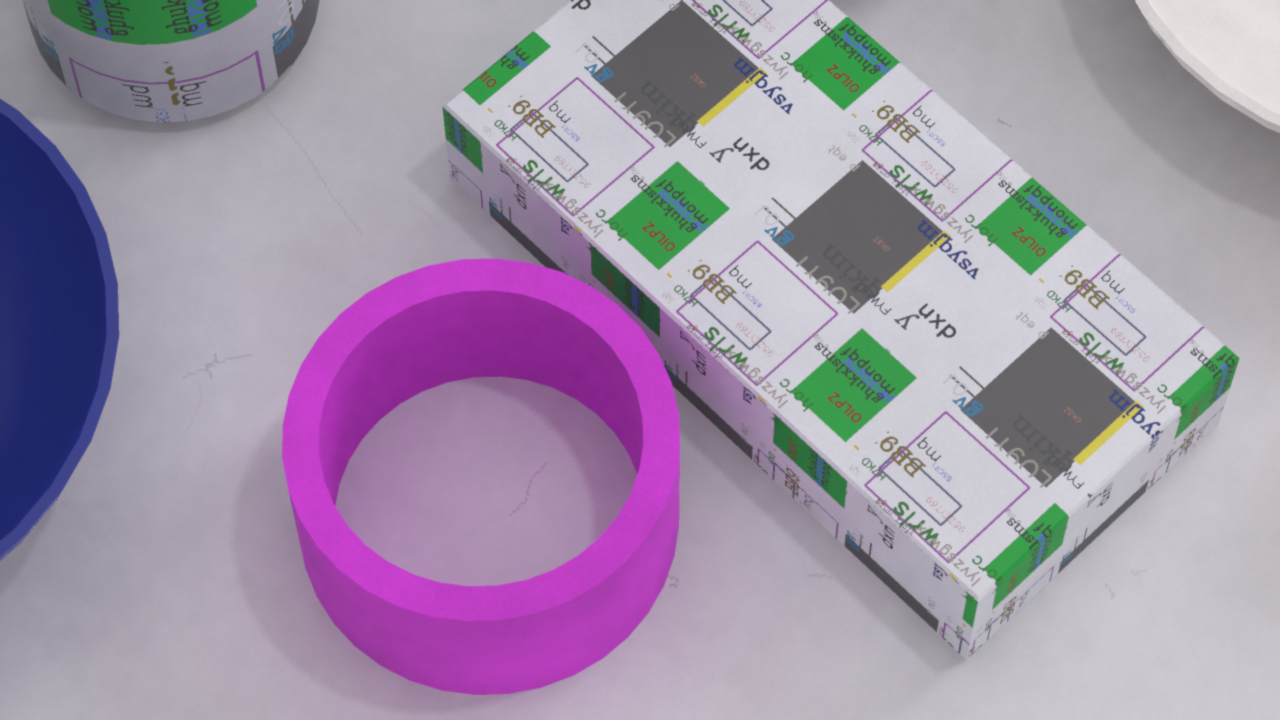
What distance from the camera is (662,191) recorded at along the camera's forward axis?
0.922 meters

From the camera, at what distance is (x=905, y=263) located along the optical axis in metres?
0.913

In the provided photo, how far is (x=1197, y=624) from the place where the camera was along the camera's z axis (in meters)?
0.914

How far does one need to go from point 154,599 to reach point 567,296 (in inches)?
4.95

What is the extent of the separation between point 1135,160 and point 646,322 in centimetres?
14.0

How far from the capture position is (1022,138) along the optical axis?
97.3 centimetres

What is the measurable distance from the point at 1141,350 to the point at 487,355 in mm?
160

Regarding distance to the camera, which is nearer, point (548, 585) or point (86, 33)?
point (548, 585)

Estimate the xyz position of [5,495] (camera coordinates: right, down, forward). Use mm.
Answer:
(-153, 33, 914)

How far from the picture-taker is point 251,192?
96.7 cm

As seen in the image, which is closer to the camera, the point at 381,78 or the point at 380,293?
the point at 380,293

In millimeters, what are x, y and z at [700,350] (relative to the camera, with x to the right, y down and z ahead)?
(15, -2, 908)

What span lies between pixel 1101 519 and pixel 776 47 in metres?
0.142

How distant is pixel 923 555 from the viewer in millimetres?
884

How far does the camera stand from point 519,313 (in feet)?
2.985

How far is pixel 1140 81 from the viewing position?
0.980 meters
